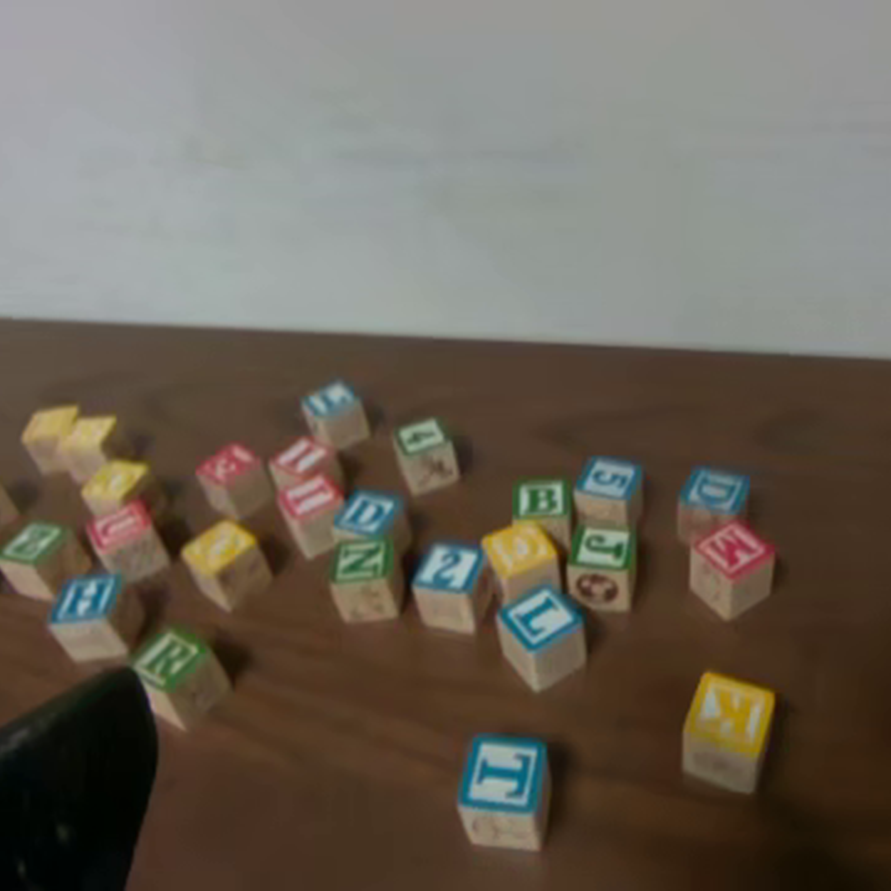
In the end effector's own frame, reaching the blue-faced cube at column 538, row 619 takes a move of 0.004m to the left, 0.153m down and 0.226m forward.
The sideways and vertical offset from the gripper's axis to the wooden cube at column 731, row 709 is 0.074m to the right and 0.158m down.
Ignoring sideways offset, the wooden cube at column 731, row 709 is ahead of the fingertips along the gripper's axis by 0.175m.
